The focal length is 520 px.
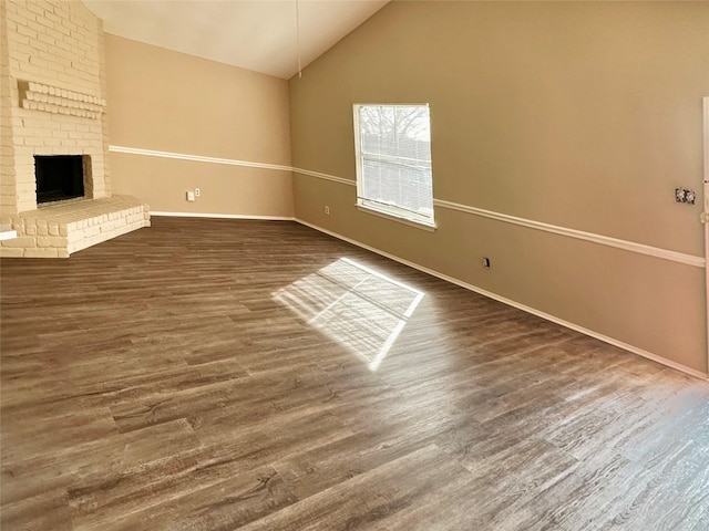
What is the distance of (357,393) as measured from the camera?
2934 millimetres

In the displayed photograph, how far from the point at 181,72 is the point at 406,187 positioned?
3757mm

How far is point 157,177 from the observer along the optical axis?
24.6 ft

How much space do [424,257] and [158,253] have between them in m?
3.01

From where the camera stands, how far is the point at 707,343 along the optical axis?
3.56 meters

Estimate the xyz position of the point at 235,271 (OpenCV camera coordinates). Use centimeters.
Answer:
(-122, 6, 532)

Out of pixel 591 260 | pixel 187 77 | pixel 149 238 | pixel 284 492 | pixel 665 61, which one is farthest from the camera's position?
pixel 187 77

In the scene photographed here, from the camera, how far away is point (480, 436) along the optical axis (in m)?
2.57

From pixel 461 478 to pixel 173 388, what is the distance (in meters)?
1.58

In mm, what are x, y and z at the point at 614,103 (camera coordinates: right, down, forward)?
(1972, -1232, 3943)

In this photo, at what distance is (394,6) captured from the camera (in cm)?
612

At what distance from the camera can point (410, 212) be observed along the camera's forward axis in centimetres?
642

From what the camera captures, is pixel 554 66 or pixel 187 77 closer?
pixel 554 66

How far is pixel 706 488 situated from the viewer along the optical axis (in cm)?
228

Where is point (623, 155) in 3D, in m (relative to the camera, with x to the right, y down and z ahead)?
(2.04, -0.84, 3.94)

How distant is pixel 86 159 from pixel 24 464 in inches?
209

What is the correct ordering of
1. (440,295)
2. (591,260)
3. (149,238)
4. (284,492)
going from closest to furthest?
(284,492), (591,260), (440,295), (149,238)

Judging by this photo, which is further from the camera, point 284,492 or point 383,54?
point 383,54

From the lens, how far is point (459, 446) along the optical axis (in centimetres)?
246

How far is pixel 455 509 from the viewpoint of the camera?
201cm

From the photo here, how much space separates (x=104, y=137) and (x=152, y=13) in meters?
1.70

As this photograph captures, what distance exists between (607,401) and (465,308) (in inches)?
73.4
